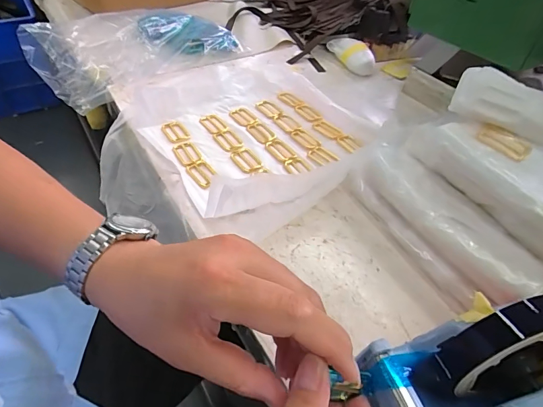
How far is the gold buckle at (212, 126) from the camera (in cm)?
56.6
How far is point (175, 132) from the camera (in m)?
0.544
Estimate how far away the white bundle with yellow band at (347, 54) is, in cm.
74.6
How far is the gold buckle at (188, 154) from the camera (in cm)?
51.2
